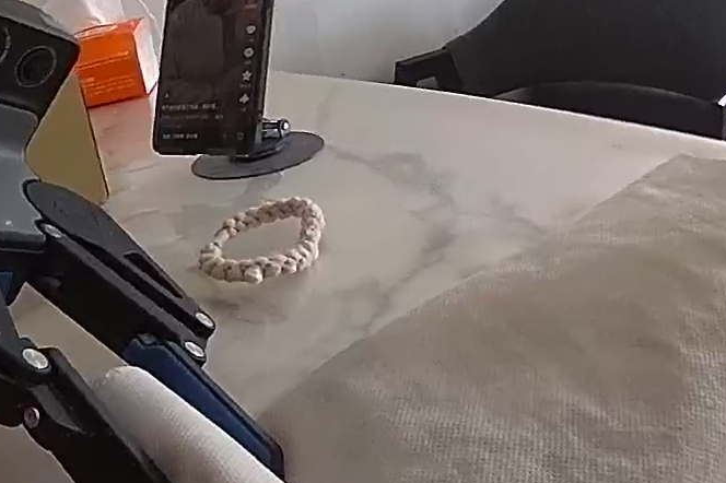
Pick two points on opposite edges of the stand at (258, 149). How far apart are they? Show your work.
Actual span ≈ 8.9 cm
Opposite edges: (191, 169), (315, 133)
Span in pixels = √((315 - 191)² + (169 - 133)²) = 129 px
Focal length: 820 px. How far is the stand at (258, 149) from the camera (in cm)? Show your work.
Distance from the camera = focal length · actual span / span in pixels = 820 · 8.9 / 129 = 56.6 cm
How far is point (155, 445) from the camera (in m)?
0.192
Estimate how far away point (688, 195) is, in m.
0.257
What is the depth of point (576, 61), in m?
1.159
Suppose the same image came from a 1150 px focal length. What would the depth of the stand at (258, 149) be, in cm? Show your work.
Distance from the camera = focal length · actual span / span in pixels = 1150 · 8.9 / 129 = 79.3 cm
